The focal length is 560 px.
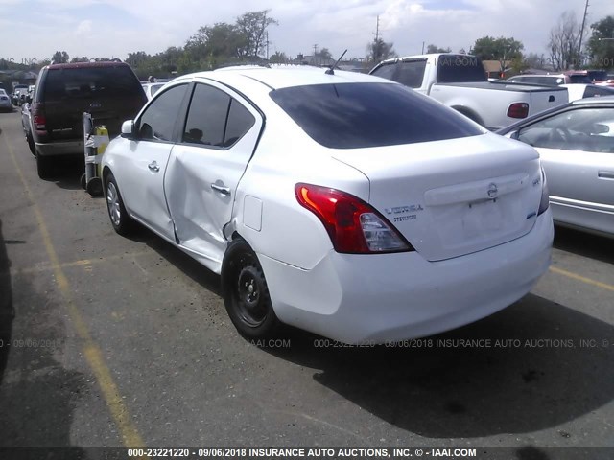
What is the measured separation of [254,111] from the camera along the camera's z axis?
3.64m

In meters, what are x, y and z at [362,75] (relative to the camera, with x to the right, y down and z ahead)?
(0.44, -1.23, 4.44)

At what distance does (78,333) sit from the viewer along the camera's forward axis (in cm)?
390

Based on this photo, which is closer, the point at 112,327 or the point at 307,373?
the point at 307,373

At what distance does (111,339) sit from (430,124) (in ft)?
8.48

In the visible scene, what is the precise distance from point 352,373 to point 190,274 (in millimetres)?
2127

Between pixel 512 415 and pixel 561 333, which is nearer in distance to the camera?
pixel 512 415

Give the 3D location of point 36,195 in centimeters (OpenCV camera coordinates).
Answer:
(-409, -53, 847)

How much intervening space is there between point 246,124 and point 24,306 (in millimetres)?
2331

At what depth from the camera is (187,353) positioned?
3.63m

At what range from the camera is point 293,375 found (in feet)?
11.0

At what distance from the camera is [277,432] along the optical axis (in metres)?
2.83

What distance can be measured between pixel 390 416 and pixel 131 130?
366 cm

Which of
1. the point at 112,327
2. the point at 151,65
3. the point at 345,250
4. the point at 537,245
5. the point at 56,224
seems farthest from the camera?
the point at 151,65

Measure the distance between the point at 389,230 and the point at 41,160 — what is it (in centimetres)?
847

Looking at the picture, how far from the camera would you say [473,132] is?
3.70 metres

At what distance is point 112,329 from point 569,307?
335 centimetres

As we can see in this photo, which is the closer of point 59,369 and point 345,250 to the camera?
point 345,250

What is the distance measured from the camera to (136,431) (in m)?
2.87

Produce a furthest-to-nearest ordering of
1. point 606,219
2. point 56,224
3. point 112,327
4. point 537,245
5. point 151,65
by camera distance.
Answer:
point 151,65 > point 56,224 > point 606,219 > point 112,327 > point 537,245

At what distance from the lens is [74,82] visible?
920cm

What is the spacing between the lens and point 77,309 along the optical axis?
4.32m

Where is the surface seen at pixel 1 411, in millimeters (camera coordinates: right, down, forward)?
(-1666, 991, 3051)
